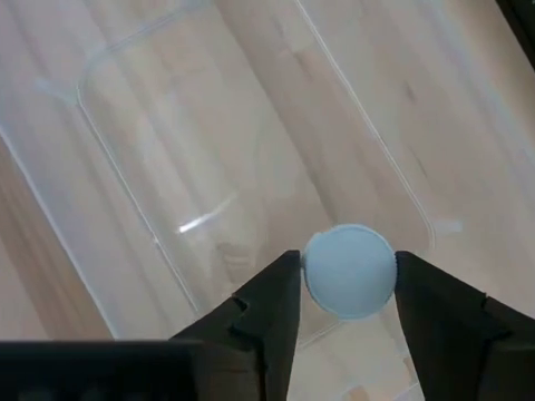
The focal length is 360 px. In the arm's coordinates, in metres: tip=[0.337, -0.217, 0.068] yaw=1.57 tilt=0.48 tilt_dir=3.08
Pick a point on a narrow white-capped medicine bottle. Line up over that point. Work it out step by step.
Narrow white-capped medicine bottle: pixel (347, 271)
Spot straight below the gripper: (349, 263)
Offset right in the image ≈ -0.001 m
Offset up in the image ≈ -0.003 m
Image right, in the arm's axes = (cos(yaw), sin(yaw)) = (cos(1.57), sin(1.57)) = (0.001, 1.000)
Image up, in the arm's axes = (-sin(yaw), cos(yaw)) = (-1.000, 0.001)
Move = offset right × image right + offset up × image up = -0.001 × (0.001, 1.000) + (-0.003) × (-1.000, 0.001) = (0.003, -0.001) m
Target = tip + move = (0.337, -0.217) + (0.003, -0.001) = (0.340, -0.218) m
Length of the move = √(0.003² + (-0.001)²) = 0.003 m
Lined up already (within 0.02 m)? 0.003 < 0.02, so yes
